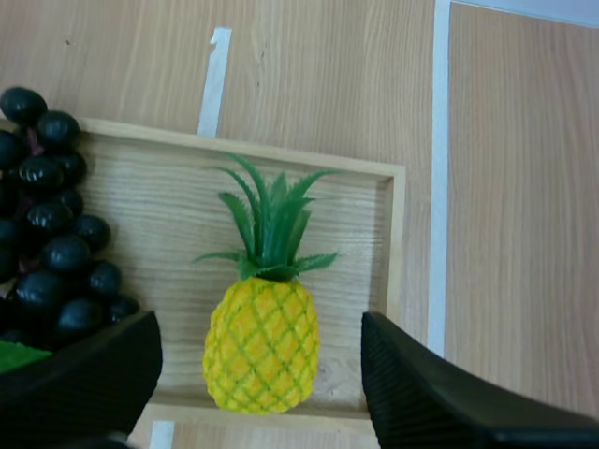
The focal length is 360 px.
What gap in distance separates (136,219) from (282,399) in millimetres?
136

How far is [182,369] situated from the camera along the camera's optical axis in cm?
20.9

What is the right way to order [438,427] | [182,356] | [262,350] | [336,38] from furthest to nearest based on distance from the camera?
[336,38] > [182,356] > [262,350] > [438,427]

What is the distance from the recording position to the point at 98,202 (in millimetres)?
218

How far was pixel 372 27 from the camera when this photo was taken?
0.27 metres

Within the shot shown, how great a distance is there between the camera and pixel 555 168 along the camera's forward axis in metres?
0.27

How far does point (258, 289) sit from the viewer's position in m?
0.17

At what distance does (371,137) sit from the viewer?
25.6cm

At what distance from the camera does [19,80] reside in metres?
0.23

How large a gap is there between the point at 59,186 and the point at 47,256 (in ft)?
0.14

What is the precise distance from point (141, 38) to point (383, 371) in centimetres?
26.5

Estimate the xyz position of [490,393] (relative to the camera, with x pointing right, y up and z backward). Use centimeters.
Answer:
(3.4, -3.0, -6.5)

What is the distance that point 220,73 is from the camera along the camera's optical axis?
0.25 metres

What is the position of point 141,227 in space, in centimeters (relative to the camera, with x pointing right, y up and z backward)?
(-9.7, 0.0, -21.9)

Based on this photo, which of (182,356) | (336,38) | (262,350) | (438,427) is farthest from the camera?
(336,38)

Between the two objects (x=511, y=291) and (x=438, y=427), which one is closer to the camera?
(x=438, y=427)

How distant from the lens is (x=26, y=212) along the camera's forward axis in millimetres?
180

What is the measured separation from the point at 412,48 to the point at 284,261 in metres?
0.20

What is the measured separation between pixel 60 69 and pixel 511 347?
35.5cm

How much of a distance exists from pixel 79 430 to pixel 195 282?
14.5 cm

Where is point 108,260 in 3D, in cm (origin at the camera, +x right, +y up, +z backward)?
(-11.5, -1.9, -21.3)

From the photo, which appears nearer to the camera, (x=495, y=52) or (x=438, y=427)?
(x=438, y=427)

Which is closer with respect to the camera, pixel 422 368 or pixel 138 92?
pixel 422 368
